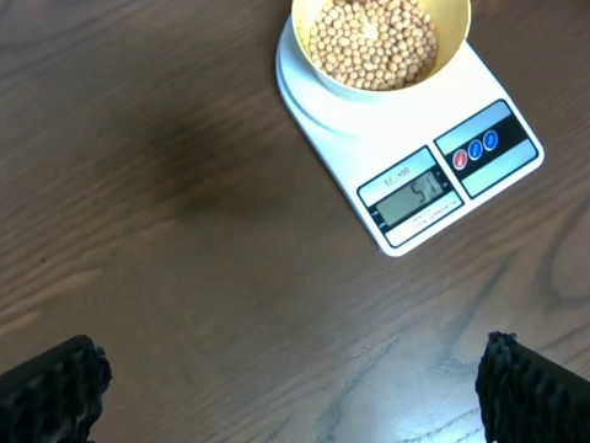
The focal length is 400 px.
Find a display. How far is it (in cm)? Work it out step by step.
Position in the image: (413, 196)
Edge pixels: (381, 216), (437, 181)
Size in pixels = √((437 − 381)² + (216 − 181)²) = 66 px
Actual size ≈ 5.3 cm
Depth = focal length × actual size / size in pixels = 400 × 5.3 / 66 = 32.1 cm
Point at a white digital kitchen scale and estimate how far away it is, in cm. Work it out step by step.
Position in the image: (422, 158)
Edge pixels: (320, 155), (474, 54)
Size in pixels = √((474 − 320)² + (155 − 54)²) = 184 px
Actual size ≈ 15.1 cm
Depth = focal length × actual size / size in pixels = 400 × 15.1 / 184 = 32.8 cm
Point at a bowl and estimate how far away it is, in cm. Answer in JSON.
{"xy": [449, 28], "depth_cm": 28.6}
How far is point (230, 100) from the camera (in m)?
0.351
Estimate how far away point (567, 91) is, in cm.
33.8
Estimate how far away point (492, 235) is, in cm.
32.0
